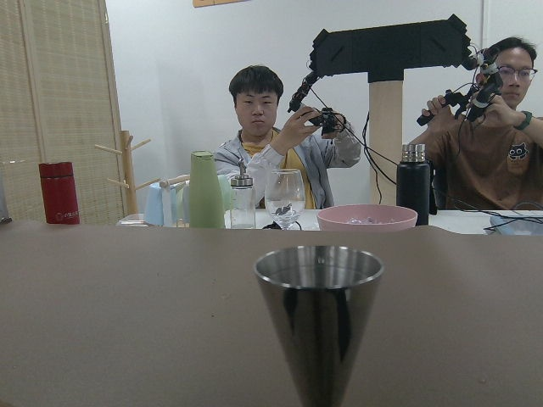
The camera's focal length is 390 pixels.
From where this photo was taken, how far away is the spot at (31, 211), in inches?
60.1
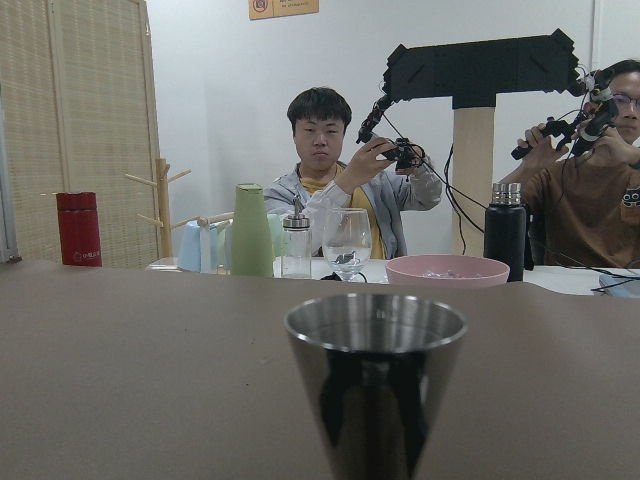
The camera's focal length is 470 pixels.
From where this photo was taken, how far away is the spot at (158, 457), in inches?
10.1
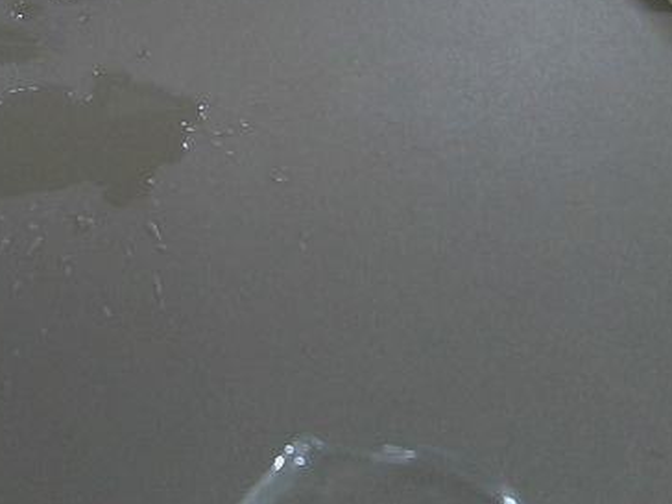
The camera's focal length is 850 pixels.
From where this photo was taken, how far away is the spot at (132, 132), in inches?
10.1
